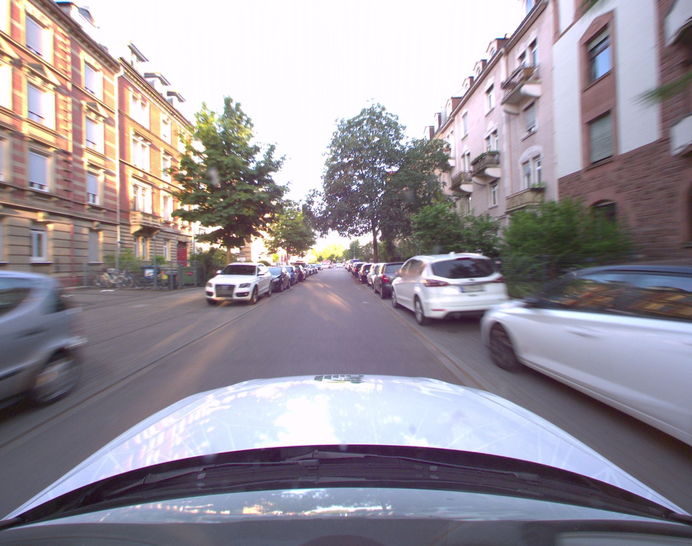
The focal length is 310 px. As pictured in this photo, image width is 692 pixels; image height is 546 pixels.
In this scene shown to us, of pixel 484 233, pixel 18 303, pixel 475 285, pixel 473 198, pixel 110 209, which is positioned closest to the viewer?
pixel 18 303

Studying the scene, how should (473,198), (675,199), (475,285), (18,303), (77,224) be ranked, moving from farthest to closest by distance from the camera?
(473,198), (77,224), (675,199), (475,285), (18,303)

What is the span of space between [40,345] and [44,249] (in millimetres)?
17770

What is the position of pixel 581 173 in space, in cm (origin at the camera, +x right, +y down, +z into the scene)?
(1108, -469, 1468)

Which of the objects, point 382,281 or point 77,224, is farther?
point 77,224

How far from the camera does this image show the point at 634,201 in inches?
481

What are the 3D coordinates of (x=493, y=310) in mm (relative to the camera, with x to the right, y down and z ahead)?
(2136, 531, 4570)

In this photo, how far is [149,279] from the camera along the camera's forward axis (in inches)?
684

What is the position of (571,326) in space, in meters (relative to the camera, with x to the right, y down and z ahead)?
(2.24, 0.52, 3.16)

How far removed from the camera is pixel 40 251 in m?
15.6

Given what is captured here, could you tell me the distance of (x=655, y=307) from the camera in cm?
258

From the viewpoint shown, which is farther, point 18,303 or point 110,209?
point 110,209

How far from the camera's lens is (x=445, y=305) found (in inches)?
259

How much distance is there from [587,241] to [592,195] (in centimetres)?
388

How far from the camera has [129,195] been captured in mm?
21901

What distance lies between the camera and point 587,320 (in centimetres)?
299

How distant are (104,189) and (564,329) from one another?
25295 millimetres

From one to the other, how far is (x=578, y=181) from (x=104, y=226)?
90.4 ft

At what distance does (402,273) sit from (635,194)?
10.4m

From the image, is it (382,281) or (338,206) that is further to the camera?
(338,206)

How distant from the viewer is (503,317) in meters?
4.24

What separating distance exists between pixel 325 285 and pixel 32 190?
16.7 meters

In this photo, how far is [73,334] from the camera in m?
3.81
